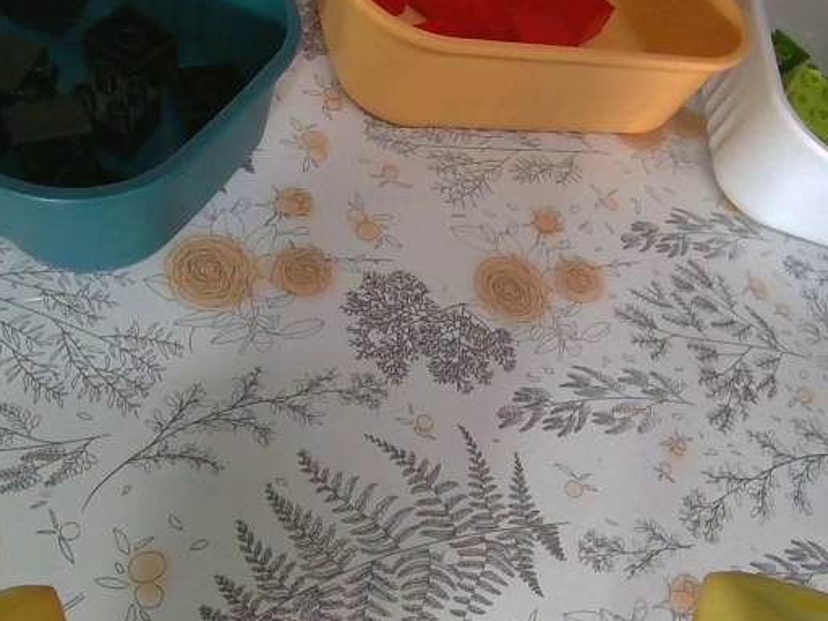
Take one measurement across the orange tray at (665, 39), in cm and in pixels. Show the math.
Real size ≈ 21.8 cm
Edge pixels: (332, 61), (736, 61)
Size in pixels = 736 − 332 = 404 px
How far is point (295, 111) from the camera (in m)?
0.335
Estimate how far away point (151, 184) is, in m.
0.215
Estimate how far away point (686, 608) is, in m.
0.270
